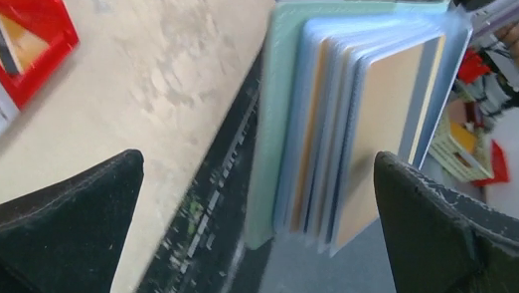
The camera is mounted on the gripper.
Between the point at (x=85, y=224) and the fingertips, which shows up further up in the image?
the fingertips

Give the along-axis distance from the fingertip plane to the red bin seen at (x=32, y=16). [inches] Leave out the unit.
11.7

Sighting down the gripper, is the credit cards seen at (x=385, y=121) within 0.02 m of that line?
no

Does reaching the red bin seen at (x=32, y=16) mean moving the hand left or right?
left

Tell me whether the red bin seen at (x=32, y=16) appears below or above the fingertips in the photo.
above

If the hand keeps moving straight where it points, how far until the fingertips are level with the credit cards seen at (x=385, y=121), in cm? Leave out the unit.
0.8

